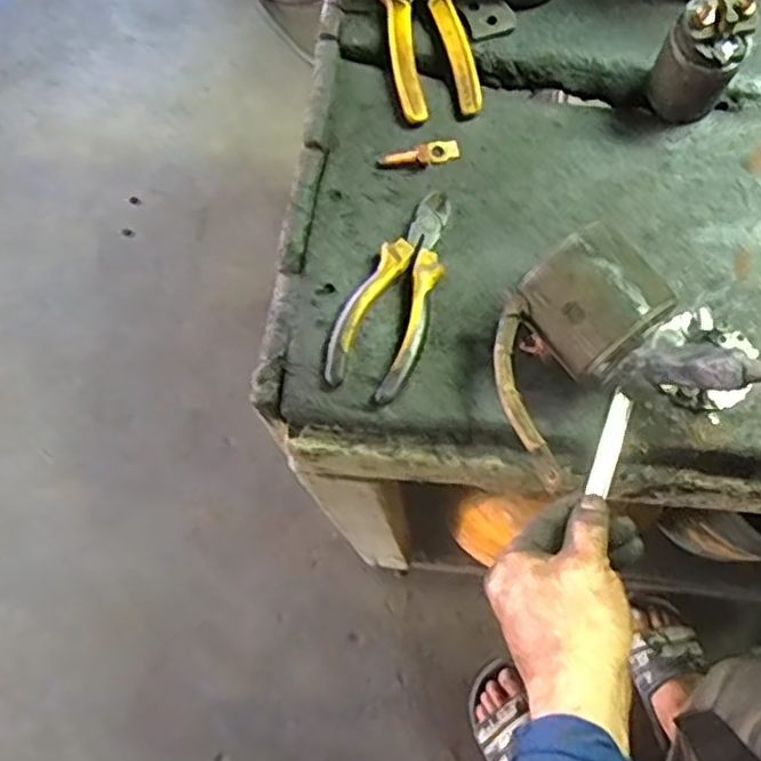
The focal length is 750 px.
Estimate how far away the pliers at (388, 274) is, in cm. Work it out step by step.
Edges: (447, 196), (372, 401)
Physical span parallel to the image plane ≈ 14.7 cm
Apparent span = sqrt((447 - 372)^2 + (401 - 196)^2) = 218 px
Depth = focal length * physical span / apparent span = 750 * 14.7 / 218 = 50.6 cm
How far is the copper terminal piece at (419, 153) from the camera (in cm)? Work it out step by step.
Edges: (378, 165), (460, 148)
Physical span parallel to the image plane ≈ 6.0 cm
Apparent span = sqrt((460 - 378)^2 + (165 - 148)^2) = 84 px
Depth = focal length * physical span / apparent span = 750 * 6.0 / 84 = 53.6 cm
